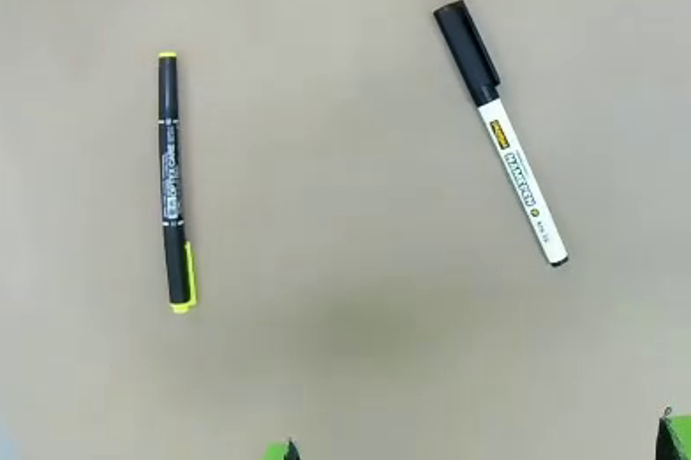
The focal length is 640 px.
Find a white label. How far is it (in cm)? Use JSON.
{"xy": [497, 120], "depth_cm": 30.3}
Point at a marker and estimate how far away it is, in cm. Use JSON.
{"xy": [462, 36], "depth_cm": 28.8}
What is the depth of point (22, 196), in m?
0.309
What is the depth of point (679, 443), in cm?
12.2
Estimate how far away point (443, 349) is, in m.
0.332
